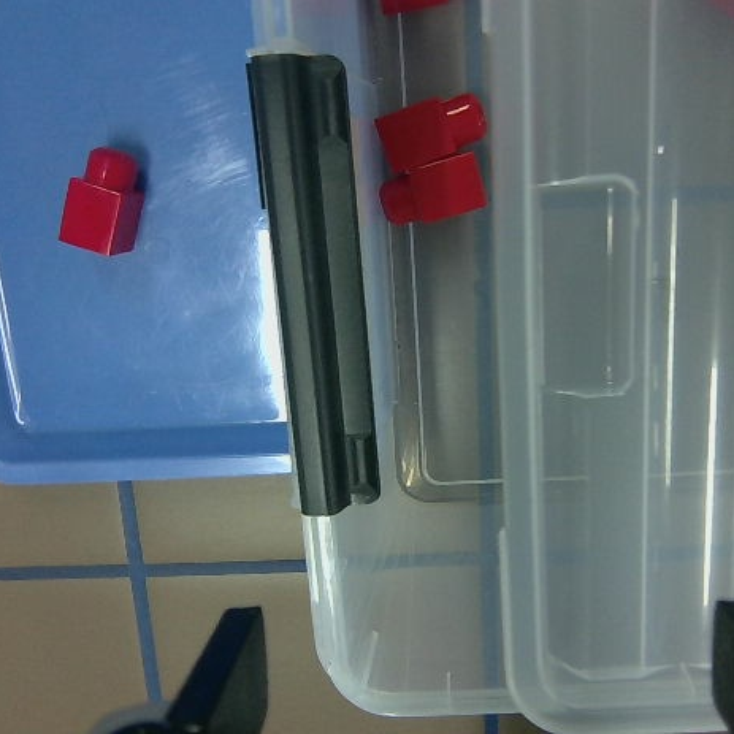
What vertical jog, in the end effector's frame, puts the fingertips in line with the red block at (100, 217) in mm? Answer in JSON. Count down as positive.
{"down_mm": -105}

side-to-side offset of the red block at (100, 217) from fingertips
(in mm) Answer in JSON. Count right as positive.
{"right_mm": -193}

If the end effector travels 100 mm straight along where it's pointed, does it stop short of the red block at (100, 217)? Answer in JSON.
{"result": true}

